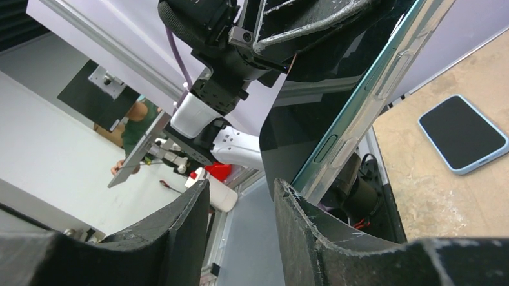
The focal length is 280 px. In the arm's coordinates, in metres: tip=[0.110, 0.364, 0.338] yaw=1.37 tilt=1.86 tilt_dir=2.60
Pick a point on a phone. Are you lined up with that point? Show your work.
Phone: at (469, 142)
Where the gripper would land if it went straight down: below the image
Offset right in the image: about 0.174 m
Offset up in the image: about 0.249 m
Image right, in the arm's axes = (cos(yaw), sin(yaw)) = (cos(1.37), sin(1.37)) = (0.199, 0.980)
Image up, in the arm's axes = (-sin(yaw), cos(yaw)) = (-0.980, 0.199)
Move = offset right * image right + offset up * image up = 0.174 * (0.199, 0.980) + 0.249 * (-0.980, 0.199) = (-0.209, 0.220) m
New position = tip + move = (0.110, 0.364) + (-0.209, 0.220) = (-0.099, 0.584) m
Length of the move = sqrt((-0.209)^2 + 0.220^2) = 0.303 m
Lined up (within 0.02 m)? 0.303 >= 0.02, so no
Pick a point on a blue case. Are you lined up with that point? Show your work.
Blue case: at (485, 160)
Where the gripper would land if it went straight down: below the image
Offset right in the image: about 0.163 m
Offset up in the image: about 0.212 m
Image right, in the arm's axes = (cos(yaw), sin(yaw)) = (cos(1.37), sin(1.37)) = (0.199, 0.980)
Image up, in the arm's axes = (-sin(yaw), cos(yaw)) = (-0.980, 0.199)
Move = offset right * image right + offset up * image up = 0.163 * (0.199, 0.980) + 0.212 * (-0.980, 0.199) = (-0.175, 0.202) m
New position = tip + move = (0.110, 0.364) + (-0.175, 0.202) = (-0.065, 0.566) m
Length of the move = sqrt((-0.175)^2 + 0.202^2) = 0.267 m
Lined up (within 0.02 m)? 0.267 >= 0.02, so no
